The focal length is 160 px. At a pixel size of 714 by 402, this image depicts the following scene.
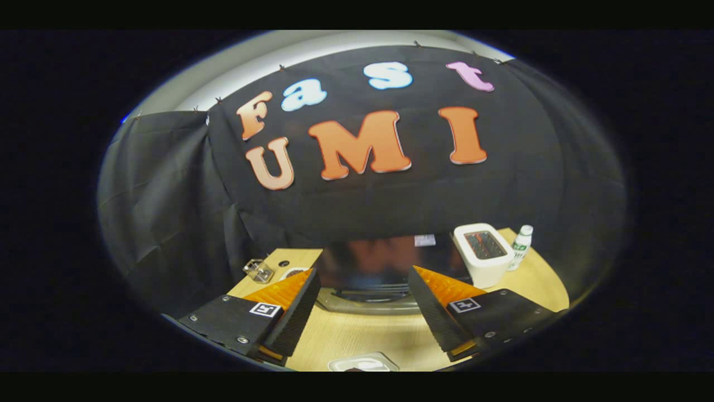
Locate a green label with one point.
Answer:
[520, 247]

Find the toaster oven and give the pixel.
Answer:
(379, 268)

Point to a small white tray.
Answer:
(363, 364)

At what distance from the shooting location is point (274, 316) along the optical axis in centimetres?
6.8

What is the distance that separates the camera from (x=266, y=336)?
5.6cm

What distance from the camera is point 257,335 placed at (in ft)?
0.169

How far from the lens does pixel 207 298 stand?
0.692 meters

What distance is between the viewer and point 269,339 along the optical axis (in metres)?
0.056

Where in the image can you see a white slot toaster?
(484,254)

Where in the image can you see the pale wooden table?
(362, 335)

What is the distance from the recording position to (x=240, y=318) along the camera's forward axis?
0.060 m
